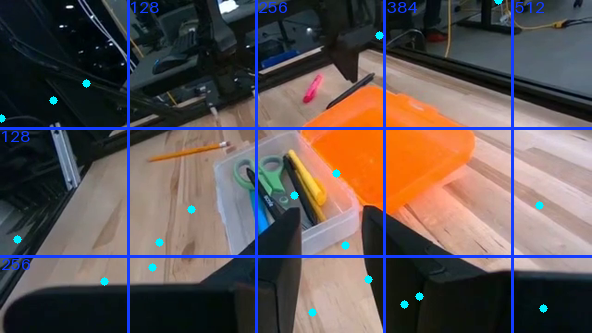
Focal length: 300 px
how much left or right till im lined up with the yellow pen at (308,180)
0.3 cm to the left.
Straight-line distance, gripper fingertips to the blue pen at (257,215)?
24.5 cm.
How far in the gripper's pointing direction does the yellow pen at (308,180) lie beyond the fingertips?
24.2 cm.
